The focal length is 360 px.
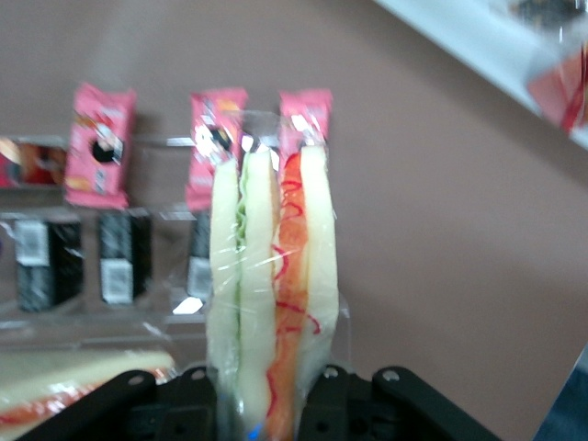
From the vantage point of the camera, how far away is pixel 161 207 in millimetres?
419

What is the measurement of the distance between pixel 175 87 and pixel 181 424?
414mm

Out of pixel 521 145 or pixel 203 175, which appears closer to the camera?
pixel 203 175

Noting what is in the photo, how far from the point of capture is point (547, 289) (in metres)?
0.475

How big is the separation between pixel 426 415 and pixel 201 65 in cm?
43.3

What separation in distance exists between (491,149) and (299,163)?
42.0 cm

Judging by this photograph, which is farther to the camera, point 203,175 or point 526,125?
point 526,125

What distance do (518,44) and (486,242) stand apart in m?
0.262

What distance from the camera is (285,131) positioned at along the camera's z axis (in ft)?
1.207

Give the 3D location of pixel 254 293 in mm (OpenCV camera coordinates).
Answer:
(-14, 23, 111)

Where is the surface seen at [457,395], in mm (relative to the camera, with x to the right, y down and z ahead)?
(211, 232, 466)

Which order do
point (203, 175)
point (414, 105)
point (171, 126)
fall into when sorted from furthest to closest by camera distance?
point (414, 105), point (171, 126), point (203, 175)

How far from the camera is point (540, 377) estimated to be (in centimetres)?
47.7

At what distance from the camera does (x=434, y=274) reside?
458mm

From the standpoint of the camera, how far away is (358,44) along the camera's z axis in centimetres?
43.9

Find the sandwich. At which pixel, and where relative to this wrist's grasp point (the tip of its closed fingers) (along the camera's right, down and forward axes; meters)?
(273, 286), offset (0.002, -0.033, -0.043)

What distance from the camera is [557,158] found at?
471 mm

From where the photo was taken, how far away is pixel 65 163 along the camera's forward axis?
368 millimetres
